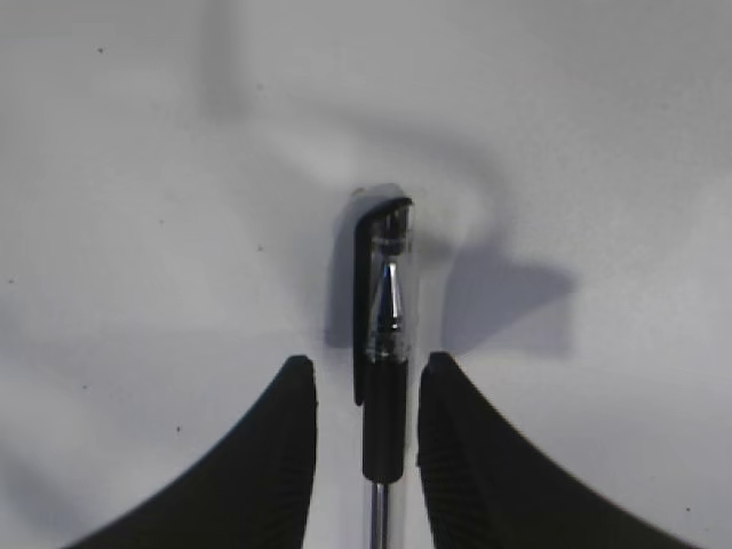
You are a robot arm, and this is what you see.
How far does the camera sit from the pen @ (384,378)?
5.1 inches
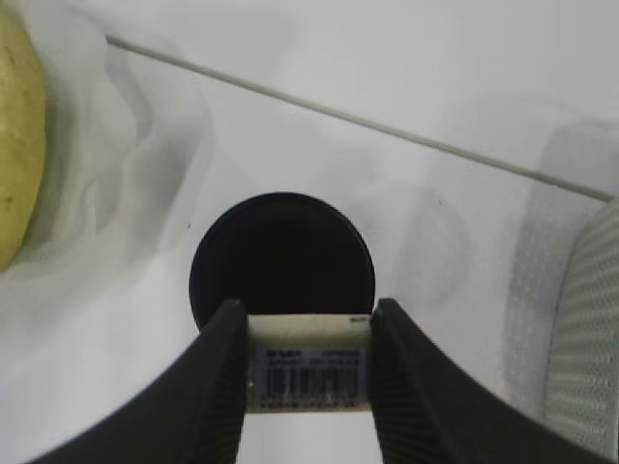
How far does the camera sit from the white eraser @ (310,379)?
4.4 inches
